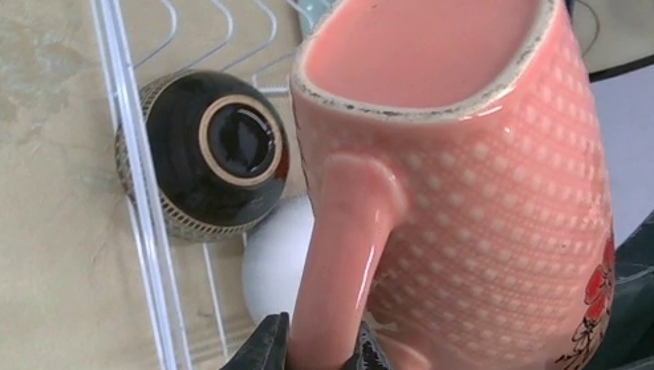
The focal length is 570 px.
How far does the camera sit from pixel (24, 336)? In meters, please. about 0.339 m
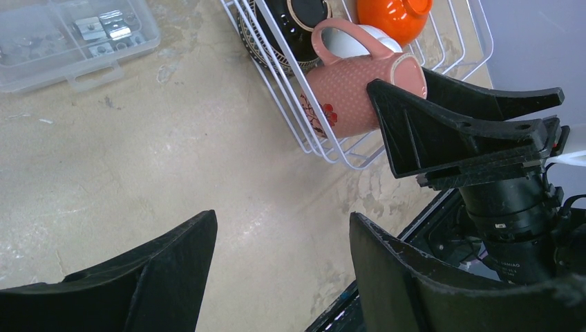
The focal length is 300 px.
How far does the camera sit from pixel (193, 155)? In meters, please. about 0.332 m
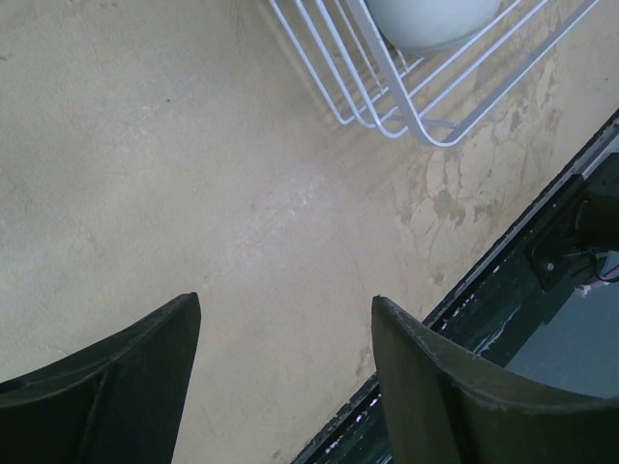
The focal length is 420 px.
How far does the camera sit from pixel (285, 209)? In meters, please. about 0.322 m
